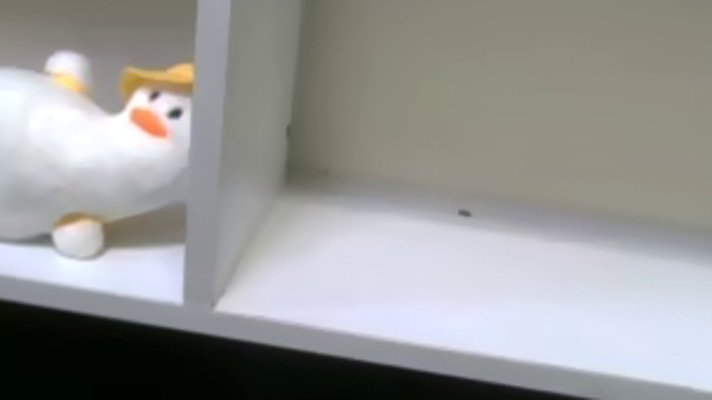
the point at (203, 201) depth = 30 centimeters
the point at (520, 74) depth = 44 centimeters
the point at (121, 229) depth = 36 centimeters
